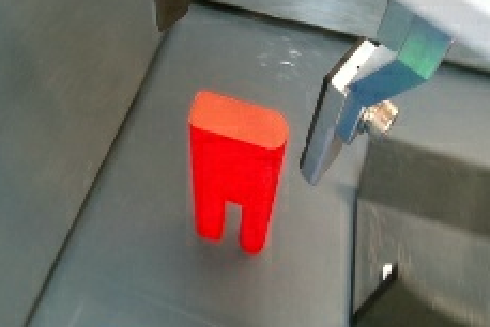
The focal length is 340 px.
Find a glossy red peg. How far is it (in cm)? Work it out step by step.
Location: (236, 148)
Endpoints: (194, 165), (278, 182)
Size in pixels = sqrt((278 - 194)**2 + (182 - 165)**2) = 86 px
Physical size ~ 4.9 cm
Distance from the camera = focal length * physical size / size in pixels = 340 * 4.9 / 86 = 19.4 cm
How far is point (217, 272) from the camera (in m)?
0.245
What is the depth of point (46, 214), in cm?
24.0
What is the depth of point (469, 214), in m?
0.248
